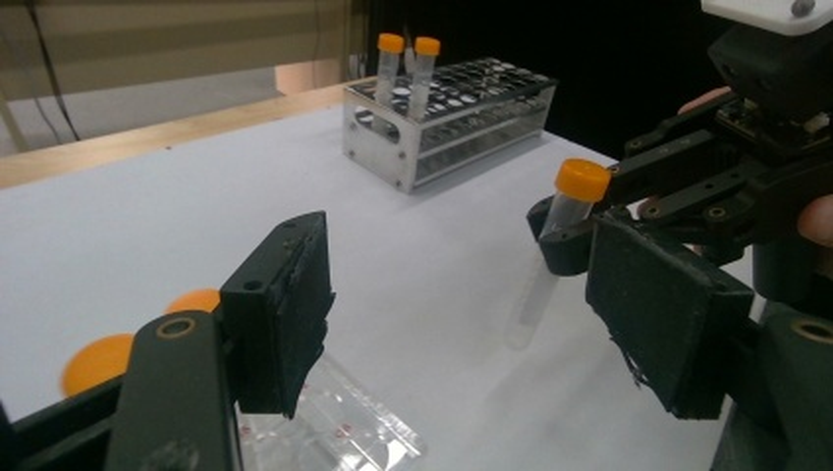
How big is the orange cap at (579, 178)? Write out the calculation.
Physical size: about 2.0 cm
Edges: (561, 171), (606, 189)
Size in the image = sqrt((606 - 561)^2 + (189 - 171)^2) = 48 px
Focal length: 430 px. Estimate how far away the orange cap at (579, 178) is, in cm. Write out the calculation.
Distance from the camera = focal length * physical size / size in the image = 430 * 2.0 / 48 = 17.9 cm
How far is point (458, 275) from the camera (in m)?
0.331
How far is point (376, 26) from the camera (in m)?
1.490
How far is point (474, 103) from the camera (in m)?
0.417
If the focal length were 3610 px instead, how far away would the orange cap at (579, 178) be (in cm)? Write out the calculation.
Distance from the camera = focal length * physical size / size in the image = 3610 * 2.0 / 48 = 150.4 cm
